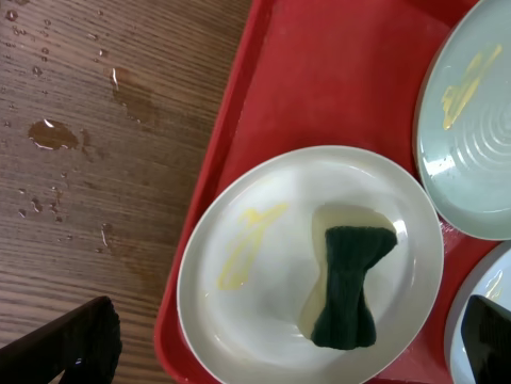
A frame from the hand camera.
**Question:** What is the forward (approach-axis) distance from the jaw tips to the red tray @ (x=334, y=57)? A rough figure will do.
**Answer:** 16 cm

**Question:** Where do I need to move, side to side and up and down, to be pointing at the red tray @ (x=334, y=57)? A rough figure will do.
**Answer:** Right: 3 cm / up: 5 cm

